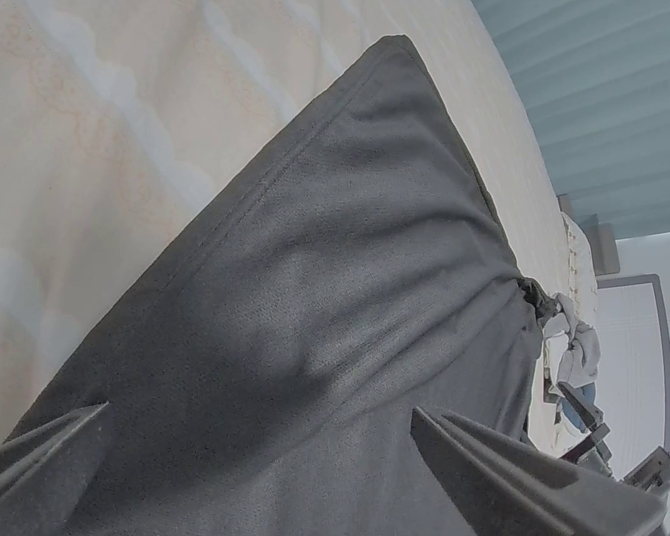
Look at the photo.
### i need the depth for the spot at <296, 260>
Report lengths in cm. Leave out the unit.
14.6

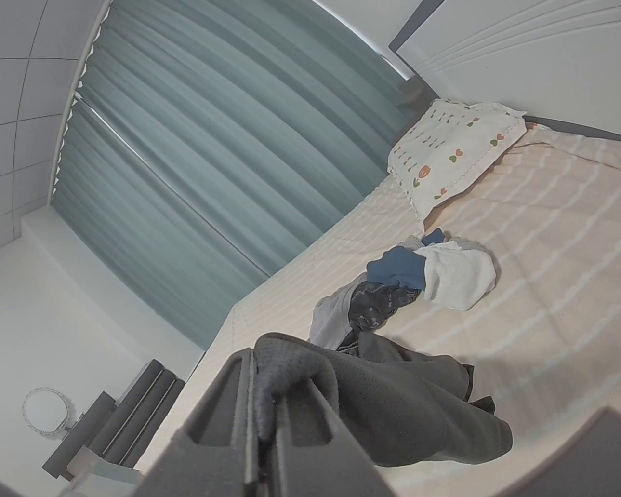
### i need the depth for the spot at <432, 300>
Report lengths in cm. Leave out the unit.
49.3

